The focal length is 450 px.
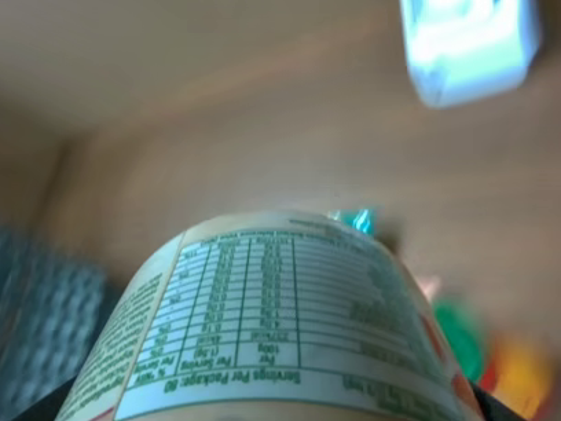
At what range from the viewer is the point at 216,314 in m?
0.067

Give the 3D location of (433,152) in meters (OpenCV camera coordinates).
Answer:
(0.135, -0.051, 0.398)

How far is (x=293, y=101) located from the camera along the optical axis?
53.7 centimetres

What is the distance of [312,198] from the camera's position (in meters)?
0.461

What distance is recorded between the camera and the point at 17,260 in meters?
0.472

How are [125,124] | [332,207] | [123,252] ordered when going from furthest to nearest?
[125,124]
[123,252]
[332,207]

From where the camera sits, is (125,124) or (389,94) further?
(125,124)

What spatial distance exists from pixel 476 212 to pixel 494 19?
5.96 inches

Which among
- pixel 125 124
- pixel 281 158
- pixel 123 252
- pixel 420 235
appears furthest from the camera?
pixel 125 124

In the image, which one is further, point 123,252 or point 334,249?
point 123,252

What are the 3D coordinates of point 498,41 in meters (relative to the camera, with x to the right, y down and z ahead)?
(0.177, -0.137, 0.369)

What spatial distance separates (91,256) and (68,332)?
0.193 metres

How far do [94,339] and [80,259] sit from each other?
101 millimetres

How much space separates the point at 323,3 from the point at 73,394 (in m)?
0.579

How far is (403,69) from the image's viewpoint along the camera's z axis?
17.89 inches

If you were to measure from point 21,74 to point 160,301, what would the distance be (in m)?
0.906

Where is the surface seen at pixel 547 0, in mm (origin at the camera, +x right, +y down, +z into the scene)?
(228, -179, 387)

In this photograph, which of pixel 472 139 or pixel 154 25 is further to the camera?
pixel 154 25

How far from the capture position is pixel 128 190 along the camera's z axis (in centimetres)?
69.5

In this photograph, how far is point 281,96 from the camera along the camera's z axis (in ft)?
1.820

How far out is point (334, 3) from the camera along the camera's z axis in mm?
558

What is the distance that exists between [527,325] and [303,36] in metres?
0.426

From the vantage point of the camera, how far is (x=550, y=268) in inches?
12.14
